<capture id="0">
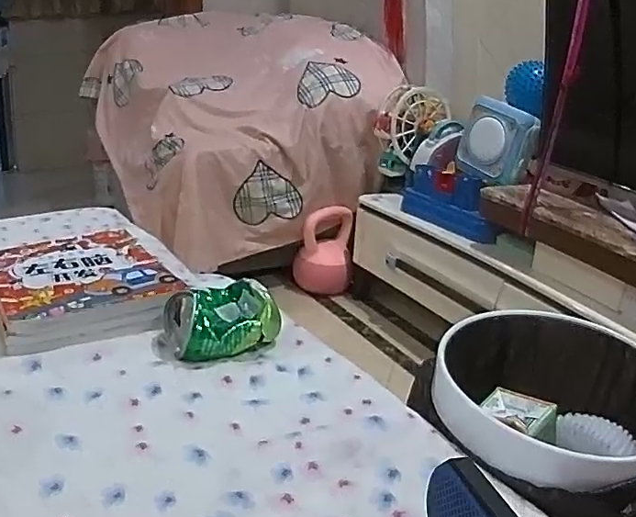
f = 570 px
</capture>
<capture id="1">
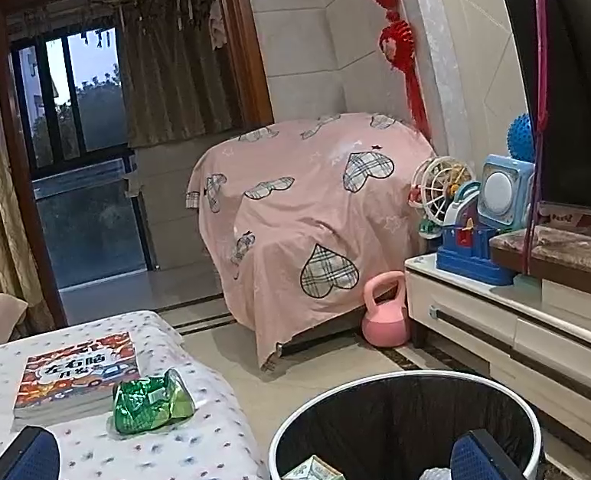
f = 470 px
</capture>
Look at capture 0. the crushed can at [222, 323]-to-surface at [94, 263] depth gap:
0.09 metres
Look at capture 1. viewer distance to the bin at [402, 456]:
0.41 metres
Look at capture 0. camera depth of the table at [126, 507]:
0.27 metres
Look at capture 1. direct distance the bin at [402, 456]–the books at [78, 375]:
0.39 metres
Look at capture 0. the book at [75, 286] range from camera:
0.46 metres
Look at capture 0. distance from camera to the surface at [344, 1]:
2.13 metres
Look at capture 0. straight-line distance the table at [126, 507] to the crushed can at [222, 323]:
0.18 metres
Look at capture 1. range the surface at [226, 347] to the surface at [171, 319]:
0.64 metres
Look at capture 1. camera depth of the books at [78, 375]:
0.52 metres
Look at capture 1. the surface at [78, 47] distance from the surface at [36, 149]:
0.95 metres
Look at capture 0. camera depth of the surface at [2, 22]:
3.01 metres
